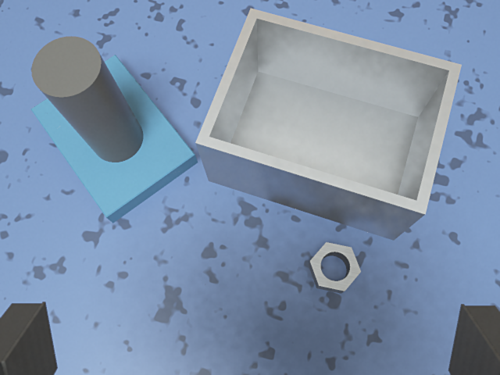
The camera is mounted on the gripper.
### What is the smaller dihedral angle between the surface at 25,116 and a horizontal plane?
0 deg

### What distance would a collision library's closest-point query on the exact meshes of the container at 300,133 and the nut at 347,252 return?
0.012 m

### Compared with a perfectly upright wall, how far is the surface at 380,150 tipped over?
90 deg

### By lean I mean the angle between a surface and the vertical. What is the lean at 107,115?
0 deg

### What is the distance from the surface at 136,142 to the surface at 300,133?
0.078 m

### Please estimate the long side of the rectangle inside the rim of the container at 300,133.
0.083 m

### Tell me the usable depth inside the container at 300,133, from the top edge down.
0.042 m

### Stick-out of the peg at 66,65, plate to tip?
0.062 m

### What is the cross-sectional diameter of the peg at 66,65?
0.025 m

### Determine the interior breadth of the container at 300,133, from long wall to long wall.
0.058 m

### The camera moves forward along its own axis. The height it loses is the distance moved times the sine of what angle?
72 deg

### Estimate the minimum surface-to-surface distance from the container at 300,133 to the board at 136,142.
0.008 m

